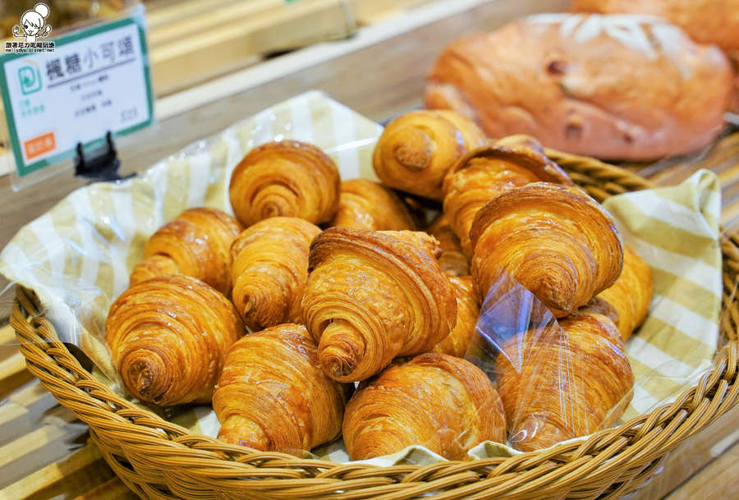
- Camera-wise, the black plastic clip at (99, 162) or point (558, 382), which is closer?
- Point (558, 382).
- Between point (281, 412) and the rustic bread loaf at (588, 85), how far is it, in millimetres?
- Around 396 mm.
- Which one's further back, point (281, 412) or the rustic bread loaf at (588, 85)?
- The rustic bread loaf at (588, 85).
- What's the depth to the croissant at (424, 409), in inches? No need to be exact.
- Around 19 in.
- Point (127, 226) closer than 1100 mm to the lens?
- Yes.
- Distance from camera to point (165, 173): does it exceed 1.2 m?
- No.
